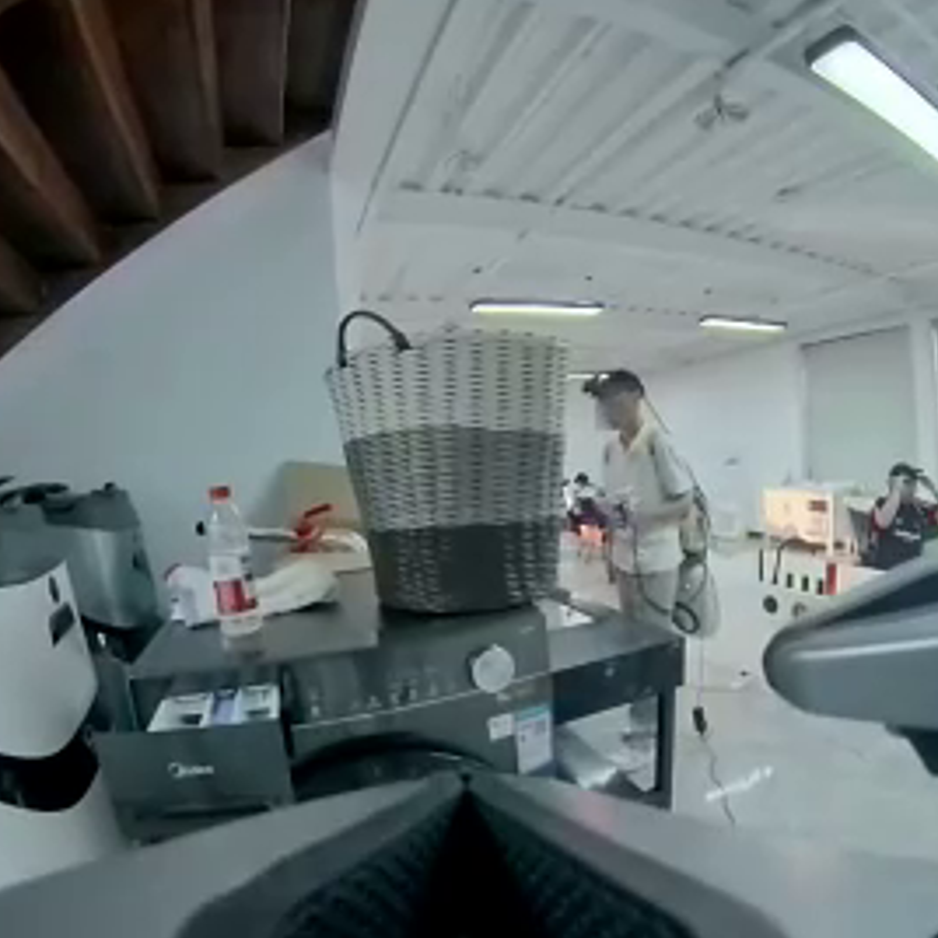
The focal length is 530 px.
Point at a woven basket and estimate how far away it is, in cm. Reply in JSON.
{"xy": [446, 421], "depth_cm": 73.8}
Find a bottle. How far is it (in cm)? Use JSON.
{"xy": [229, 533], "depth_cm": 74.9}
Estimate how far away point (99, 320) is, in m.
1.690
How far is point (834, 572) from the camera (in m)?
2.297
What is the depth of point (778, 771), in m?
1.809
